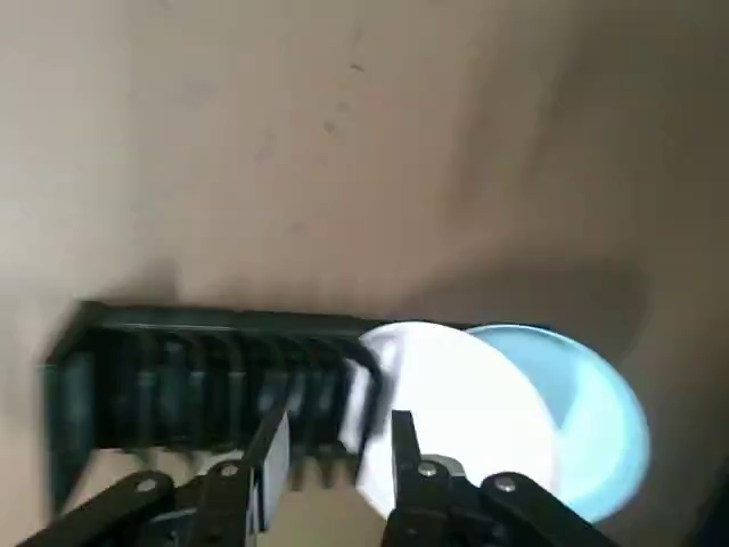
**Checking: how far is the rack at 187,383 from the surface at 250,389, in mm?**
It comes to 45 millimetres.

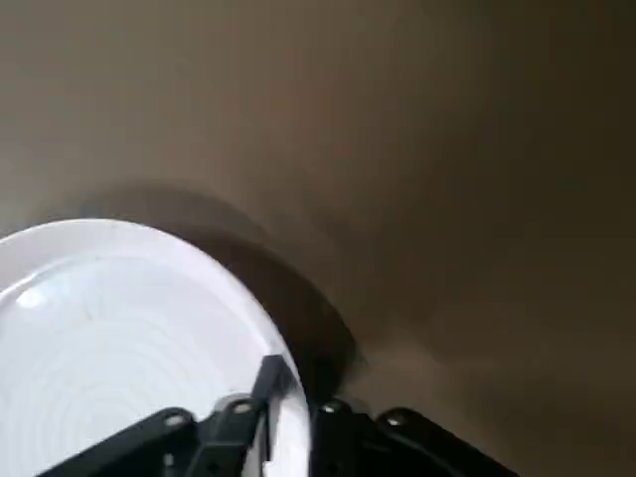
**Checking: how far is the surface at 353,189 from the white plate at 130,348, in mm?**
It comes to 120 millimetres.

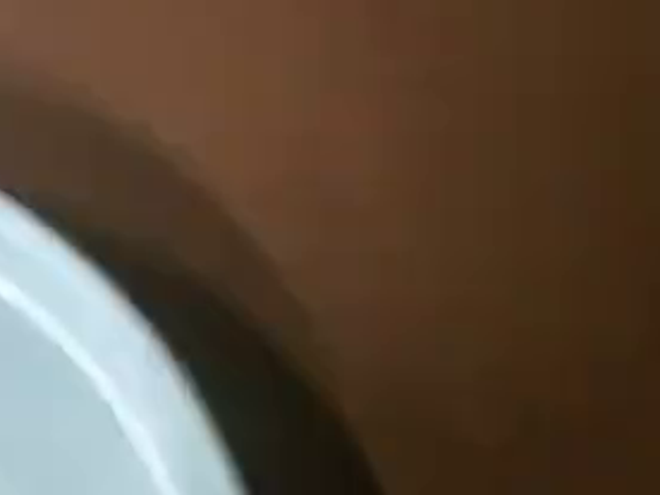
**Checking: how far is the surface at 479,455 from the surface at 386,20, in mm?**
It comes to 75 millimetres.

